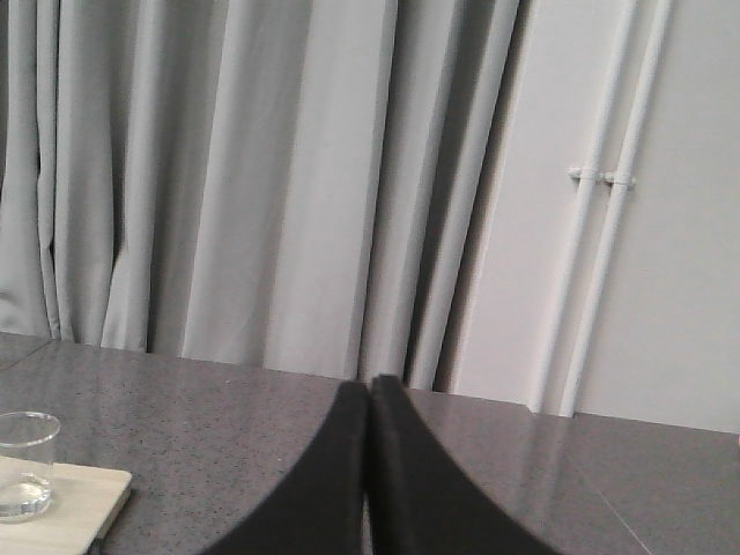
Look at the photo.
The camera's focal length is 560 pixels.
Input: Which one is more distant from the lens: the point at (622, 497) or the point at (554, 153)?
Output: point at (554, 153)
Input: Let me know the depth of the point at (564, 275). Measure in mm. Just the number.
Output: 787
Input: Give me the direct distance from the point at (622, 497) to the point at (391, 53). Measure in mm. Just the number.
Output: 592
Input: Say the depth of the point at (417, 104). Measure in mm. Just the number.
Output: 769
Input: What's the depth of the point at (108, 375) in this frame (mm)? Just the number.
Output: 692
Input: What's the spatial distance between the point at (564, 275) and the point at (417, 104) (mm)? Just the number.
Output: 310
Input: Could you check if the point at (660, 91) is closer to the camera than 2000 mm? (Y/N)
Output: Y
